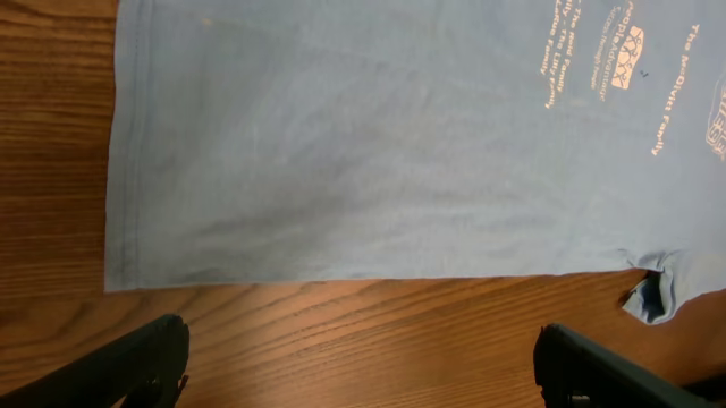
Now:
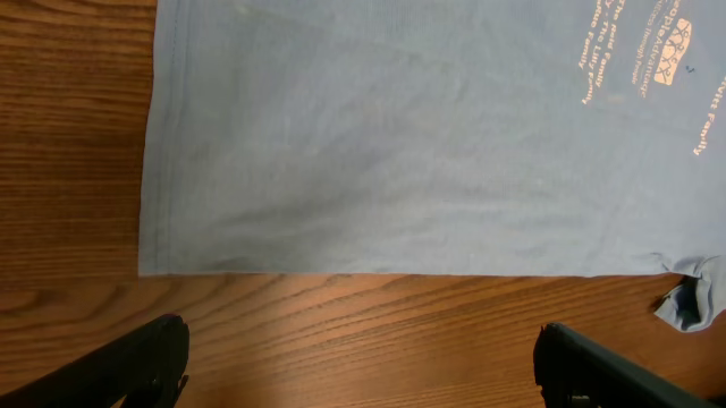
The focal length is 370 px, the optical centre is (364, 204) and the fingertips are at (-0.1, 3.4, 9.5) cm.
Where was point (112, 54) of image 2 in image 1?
[71, 67]
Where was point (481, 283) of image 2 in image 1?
[456, 286]
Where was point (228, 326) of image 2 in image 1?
[202, 339]
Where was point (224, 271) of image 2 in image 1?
[195, 283]
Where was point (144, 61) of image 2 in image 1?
[105, 74]
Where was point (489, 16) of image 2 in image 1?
[452, 25]
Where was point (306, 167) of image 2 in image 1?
[276, 176]
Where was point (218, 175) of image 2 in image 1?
[185, 187]
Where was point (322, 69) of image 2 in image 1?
[289, 79]
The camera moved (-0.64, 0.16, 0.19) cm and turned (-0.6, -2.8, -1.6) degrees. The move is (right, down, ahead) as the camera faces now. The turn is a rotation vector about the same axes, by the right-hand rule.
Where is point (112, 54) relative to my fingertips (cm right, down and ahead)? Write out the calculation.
In image 1: (71, 67)
Lens distortion: small
With the camera's turn undone = (71, 67) rotated by (0.6, 2.8, 1.6) degrees = (102, 60)
Parallax in x = 102 - 112 = -10 px
Pixels from centre = 102 - 364 = -262 px
Depth = (focal length * move right - pixels from centre * move ahead) / parallax = (370 * (-0.64) - (-262) * 0.19) / (-10) = (-236.8 - (-49.78)) / (-10) = -187.02 / (-10) = 18.7 cm
Right of the camera ~ -12.9 cm
Down from the camera ~ -7.7 cm
Offset = (right, down, depth) - fingertips = (-12.9, -7.7, 18.7) - (-0.1, 3.4, 9.5) = (-12.8, -11.1, 9.2) cm
Between the fingers? no
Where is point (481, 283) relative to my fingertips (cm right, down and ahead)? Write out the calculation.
In image 1: (456, 286)
Lens distortion: small
With the camera's turn undone = (456, 286) rotated by (0.6, 2.8, 1.6) degrees = (473, 286)
Parallax in x = 473 - 481 = -8 px, too small to triangulate
Depth ~ 28.2 cm
Right of the camera = (x - centre x) * depth / focal length = (481 - 364) * 28.2 / 370 = 8.9 cm
Down from the camera = (y - centre y) * depth / focal length = (283 - 204) * 28.2 / 370 = 6.0 cm
Offset = (right, down, depth) - fingertips = (8.9, 6.0, 28.2) - (-0.1, 3.4, 9.5) = (9.0, 2.6, 18.7) cm
Between the fingers? no
